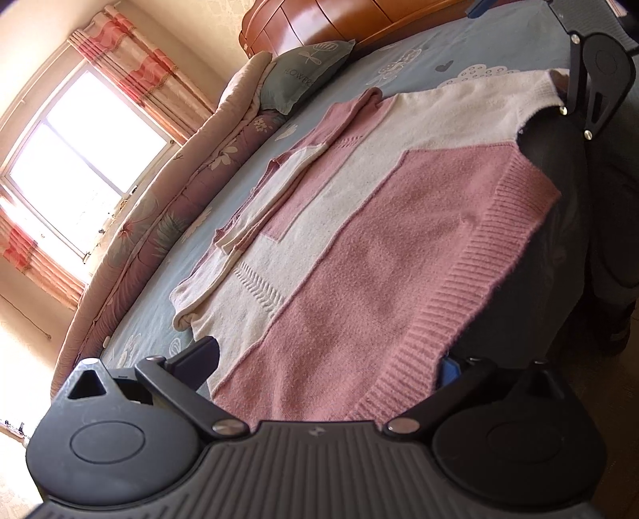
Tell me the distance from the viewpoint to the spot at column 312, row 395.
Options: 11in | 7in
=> 7in
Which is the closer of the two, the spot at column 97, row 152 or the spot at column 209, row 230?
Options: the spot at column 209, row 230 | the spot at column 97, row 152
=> the spot at column 209, row 230
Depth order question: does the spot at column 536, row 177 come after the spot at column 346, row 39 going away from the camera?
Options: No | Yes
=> No
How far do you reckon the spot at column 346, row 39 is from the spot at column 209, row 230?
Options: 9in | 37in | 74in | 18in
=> 37in
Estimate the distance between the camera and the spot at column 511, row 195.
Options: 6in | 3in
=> 6in
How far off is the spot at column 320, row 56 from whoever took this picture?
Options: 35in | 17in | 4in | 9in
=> 35in
